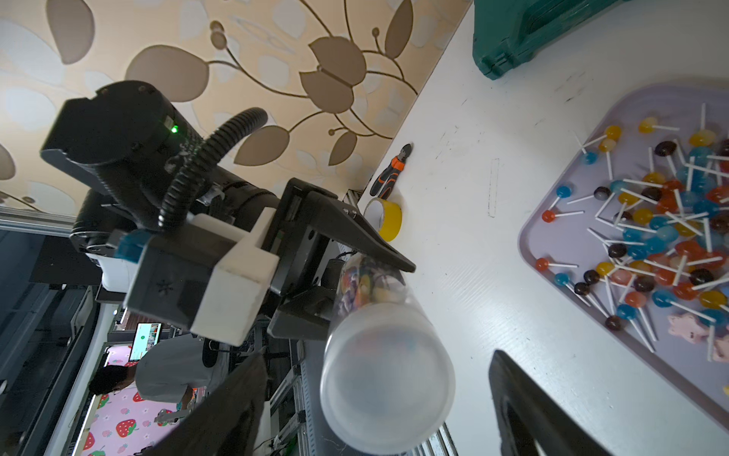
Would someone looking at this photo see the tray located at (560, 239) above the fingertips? yes
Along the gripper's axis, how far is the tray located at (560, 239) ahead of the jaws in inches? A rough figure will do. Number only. 8
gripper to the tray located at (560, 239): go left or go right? right
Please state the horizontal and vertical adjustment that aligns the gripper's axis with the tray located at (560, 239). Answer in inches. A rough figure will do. right: 9; down: 3
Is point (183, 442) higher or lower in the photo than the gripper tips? lower
